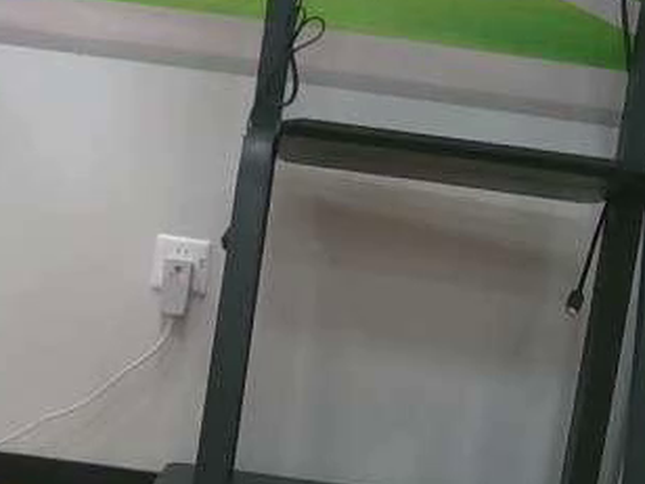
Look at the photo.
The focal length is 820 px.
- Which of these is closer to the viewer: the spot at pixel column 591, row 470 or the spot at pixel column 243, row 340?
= spot at pixel column 243, row 340
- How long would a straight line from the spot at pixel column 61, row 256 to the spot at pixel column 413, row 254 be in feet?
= 2
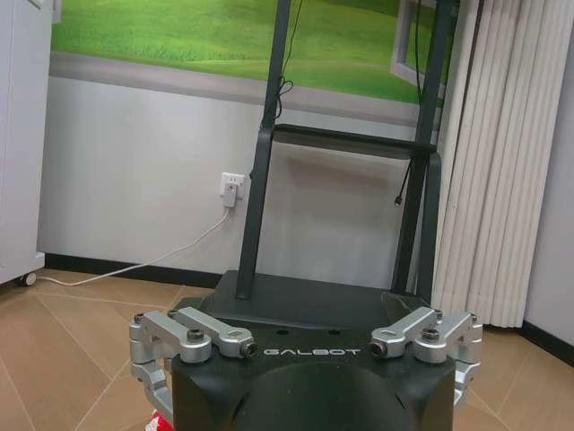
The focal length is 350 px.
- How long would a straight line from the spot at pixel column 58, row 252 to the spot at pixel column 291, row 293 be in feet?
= 3
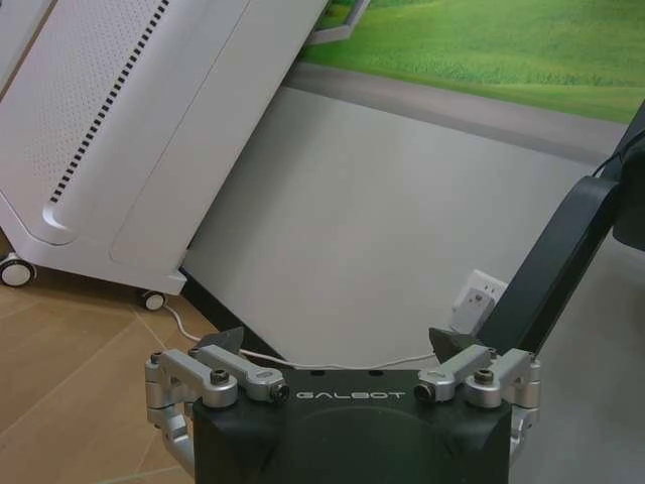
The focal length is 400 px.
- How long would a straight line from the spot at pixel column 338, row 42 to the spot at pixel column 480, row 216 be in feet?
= 2
